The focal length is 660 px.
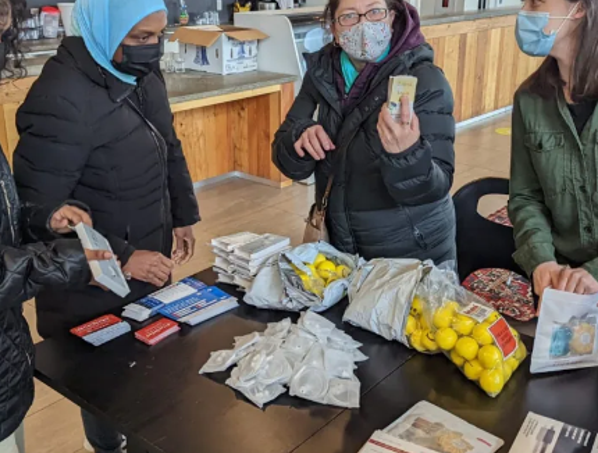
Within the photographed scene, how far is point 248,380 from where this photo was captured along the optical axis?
1352 mm

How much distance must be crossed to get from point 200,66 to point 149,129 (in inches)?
120

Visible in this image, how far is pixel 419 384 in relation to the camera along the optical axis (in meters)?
1.38

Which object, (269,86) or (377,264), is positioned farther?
(269,86)

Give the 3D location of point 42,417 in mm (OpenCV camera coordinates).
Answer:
(-951, 706, 2457)

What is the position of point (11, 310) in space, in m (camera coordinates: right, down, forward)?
(-0.59, 0.17, 1.35)

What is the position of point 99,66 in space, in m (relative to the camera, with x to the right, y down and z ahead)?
(-0.53, -0.42, 1.69)

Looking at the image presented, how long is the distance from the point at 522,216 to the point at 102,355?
3.64 feet

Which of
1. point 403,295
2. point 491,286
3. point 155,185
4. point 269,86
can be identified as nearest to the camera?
point 403,295

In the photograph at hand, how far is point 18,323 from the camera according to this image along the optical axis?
1.37 meters

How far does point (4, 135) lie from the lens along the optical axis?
3498mm

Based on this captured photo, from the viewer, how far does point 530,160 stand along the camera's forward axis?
5.83 ft

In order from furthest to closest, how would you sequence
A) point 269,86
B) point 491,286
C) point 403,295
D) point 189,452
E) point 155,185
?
1. point 269,86
2. point 491,286
3. point 155,185
4. point 403,295
5. point 189,452

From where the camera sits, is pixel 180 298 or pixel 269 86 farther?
pixel 269 86

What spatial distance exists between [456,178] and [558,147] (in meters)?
3.78

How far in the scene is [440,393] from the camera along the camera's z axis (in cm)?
135

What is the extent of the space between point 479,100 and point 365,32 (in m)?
5.76

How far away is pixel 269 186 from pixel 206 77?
38.5 inches

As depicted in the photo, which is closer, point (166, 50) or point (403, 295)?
point (403, 295)

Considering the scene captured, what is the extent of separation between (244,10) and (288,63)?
3.44 ft

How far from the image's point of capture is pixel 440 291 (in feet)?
4.94

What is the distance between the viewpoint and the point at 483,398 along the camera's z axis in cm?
134

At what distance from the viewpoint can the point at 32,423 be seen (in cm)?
243
